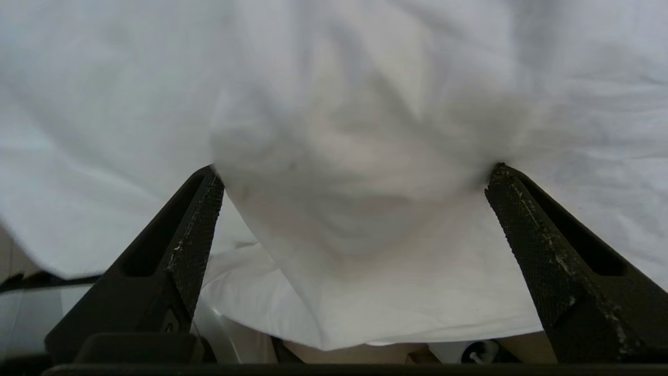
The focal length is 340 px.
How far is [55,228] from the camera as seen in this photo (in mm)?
185

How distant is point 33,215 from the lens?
0.181m

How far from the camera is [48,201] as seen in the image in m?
0.177

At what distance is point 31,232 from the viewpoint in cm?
18.6

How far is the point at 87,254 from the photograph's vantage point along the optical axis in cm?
19.3
